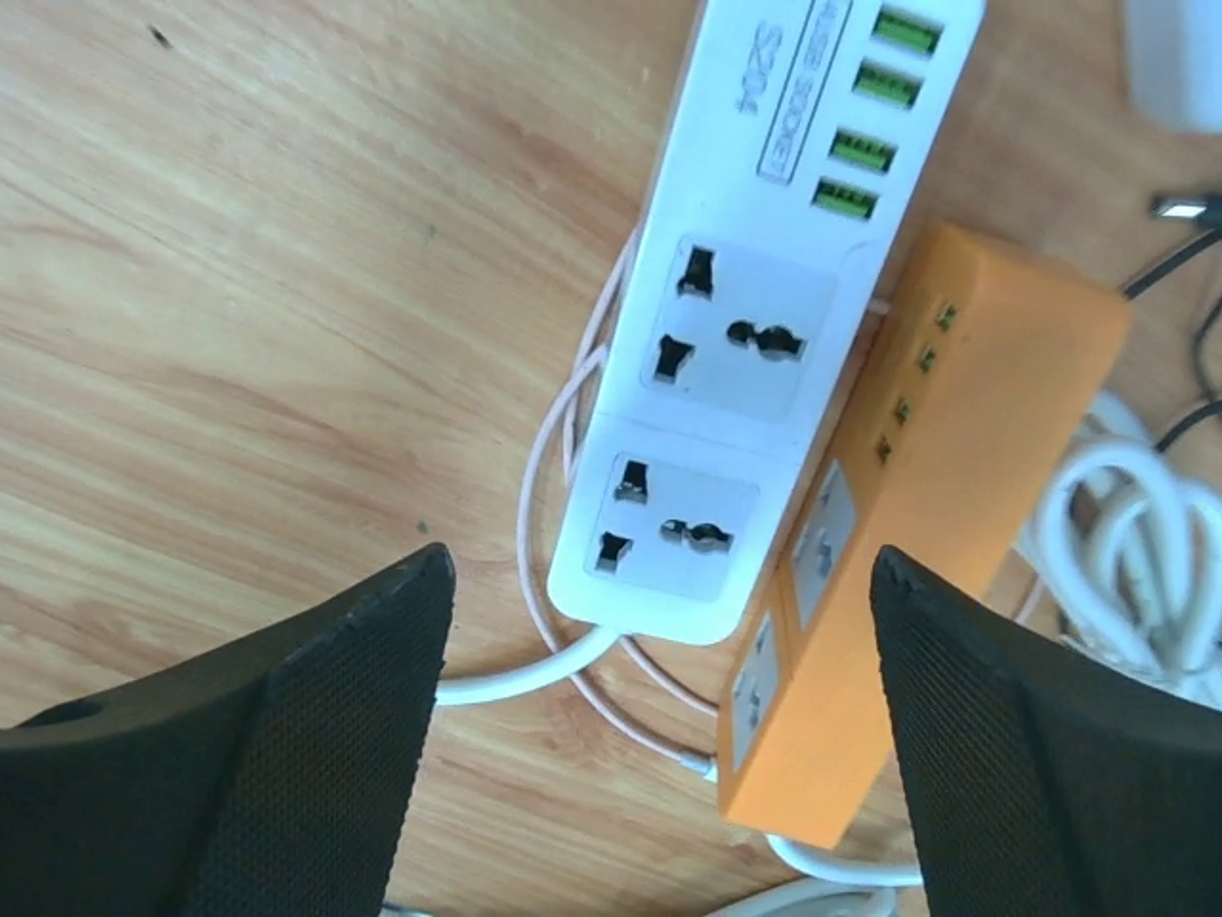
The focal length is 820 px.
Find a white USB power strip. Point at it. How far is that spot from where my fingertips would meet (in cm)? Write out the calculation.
Where the fingertips would meet: pixel (660, 562), depth ≈ 14.9 cm
White USB power strip: pixel (821, 77), depth ≈ 15.2 cm
Forward = object depth - fingertip depth = 15.2 - 14.9 = 0.3 cm
Right of the fingertips ≈ 3.0 cm
Down from the fingertips ≈ -8.9 cm
Distance = √(forward² + right² + down²) = √(0.3² + 3.0² + (-8.9)²) = 9.4 cm
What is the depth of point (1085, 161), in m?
0.19
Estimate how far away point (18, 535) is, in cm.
23.0
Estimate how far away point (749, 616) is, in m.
0.24
